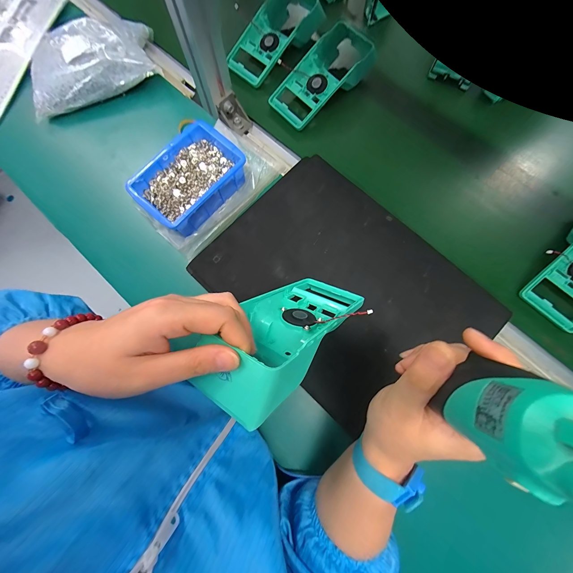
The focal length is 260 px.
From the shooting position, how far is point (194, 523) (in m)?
0.209

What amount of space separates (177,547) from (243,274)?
0.260m

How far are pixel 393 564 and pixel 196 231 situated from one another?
443 mm

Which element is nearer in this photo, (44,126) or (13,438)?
(13,438)

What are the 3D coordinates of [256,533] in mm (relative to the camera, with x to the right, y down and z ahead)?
(-24, 197, 204)

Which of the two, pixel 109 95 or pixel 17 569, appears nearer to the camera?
pixel 17 569

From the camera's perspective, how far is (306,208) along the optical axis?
1.159ft

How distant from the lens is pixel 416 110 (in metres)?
0.484

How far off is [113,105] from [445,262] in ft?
1.943

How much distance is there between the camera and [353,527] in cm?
23.1

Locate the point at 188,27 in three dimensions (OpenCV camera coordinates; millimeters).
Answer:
(-119, -316, 311)

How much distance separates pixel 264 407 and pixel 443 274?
0.287 metres

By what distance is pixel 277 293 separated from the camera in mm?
284

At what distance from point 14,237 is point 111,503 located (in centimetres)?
177.9

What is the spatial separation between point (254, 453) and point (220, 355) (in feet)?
0.514

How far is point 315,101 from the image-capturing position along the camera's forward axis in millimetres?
424

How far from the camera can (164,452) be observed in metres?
0.220

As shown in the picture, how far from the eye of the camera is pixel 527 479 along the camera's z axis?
0.095m

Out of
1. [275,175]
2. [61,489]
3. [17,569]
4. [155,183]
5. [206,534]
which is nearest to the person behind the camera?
[17,569]

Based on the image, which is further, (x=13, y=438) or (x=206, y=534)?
(x=206, y=534)

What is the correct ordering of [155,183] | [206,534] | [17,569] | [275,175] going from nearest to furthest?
[17,569] < [206,534] < [155,183] < [275,175]

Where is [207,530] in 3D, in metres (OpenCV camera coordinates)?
(-0.064, 0.197, 0.206)

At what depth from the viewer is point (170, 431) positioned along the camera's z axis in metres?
0.237
